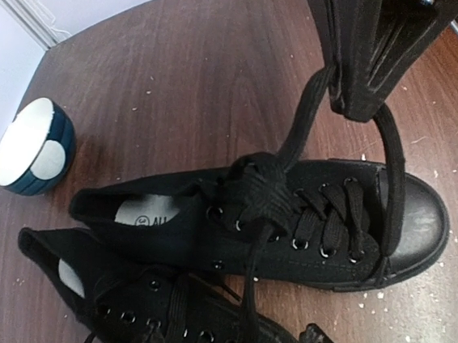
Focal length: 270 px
<question>Is the claim 'the insole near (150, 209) is nearer the camera than the shoe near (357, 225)' false?</question>
<answer>yes</answer>
<question>Would the horizontal pixel coordinate of the centre be smaller than that of the insole?</question>
<answer>no</answer>
<question>In a left-to-right scan of the image, is the insole met before or after the midpoint?</question>
<answer>before</answer>
<question>If only the left half of the picture were kept, would the shoe be cropped out?</question>
<answer>yes</answer>
<question>For the shoe to come early in a sideways sweep across the picture, which side should the sweep start on, right or left?</question>
<answer>right</answer>
